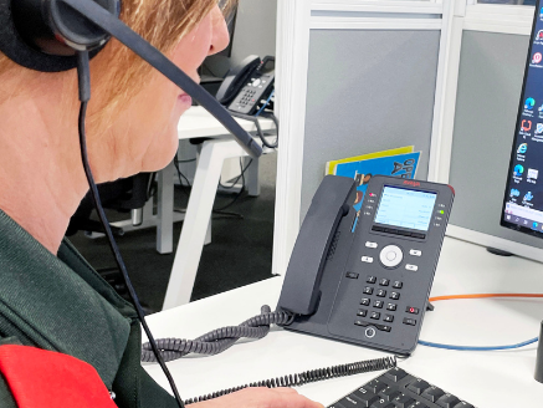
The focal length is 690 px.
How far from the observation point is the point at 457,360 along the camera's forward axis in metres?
0.81

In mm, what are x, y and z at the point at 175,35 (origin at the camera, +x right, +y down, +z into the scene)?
(-57, -100, 408)

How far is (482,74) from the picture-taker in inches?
46.2

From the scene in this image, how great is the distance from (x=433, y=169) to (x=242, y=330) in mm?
596

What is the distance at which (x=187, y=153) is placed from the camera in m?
3.97

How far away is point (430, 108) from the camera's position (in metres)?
1.25

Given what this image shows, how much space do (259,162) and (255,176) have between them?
93mm

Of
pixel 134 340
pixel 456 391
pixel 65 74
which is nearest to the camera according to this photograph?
pixel 65 74

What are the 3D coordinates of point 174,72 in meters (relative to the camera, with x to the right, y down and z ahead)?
(-0.05, -0.07, 0.37)

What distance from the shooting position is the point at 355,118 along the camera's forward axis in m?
1.15

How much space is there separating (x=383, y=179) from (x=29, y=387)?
708 mm

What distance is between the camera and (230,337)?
83cm

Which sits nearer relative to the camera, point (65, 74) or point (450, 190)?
point (65, 74)

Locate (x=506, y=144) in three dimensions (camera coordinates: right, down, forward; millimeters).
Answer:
(393, -99, 1154)

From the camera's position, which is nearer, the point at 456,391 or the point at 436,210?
the point at 456,391

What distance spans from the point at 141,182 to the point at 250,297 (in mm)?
1522

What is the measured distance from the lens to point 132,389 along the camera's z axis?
0.47 meters

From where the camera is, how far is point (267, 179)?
429 centimetres

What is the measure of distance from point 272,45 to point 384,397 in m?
2.30

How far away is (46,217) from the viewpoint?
0.43 meters

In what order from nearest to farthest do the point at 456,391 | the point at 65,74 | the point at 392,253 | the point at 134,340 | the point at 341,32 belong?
the point at 65,74 < the point at 134,340 < the point at 456,391 < the point at 392,253 < the point at 341,32

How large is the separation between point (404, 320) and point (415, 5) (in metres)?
0.59
